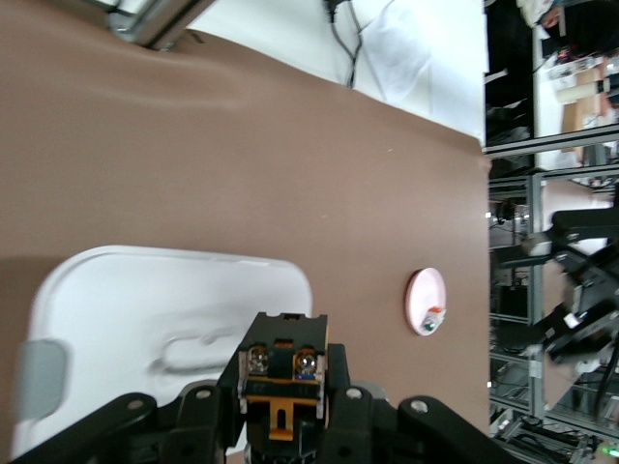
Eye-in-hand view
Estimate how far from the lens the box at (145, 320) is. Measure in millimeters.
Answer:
375 mm
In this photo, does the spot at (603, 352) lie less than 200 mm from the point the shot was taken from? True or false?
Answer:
false
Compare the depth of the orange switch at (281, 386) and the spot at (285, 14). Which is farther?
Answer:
the spot at (285, 14)
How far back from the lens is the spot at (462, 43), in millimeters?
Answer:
1222 mm
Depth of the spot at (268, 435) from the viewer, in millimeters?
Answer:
126 mm
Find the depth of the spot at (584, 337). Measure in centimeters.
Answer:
34.2 cm
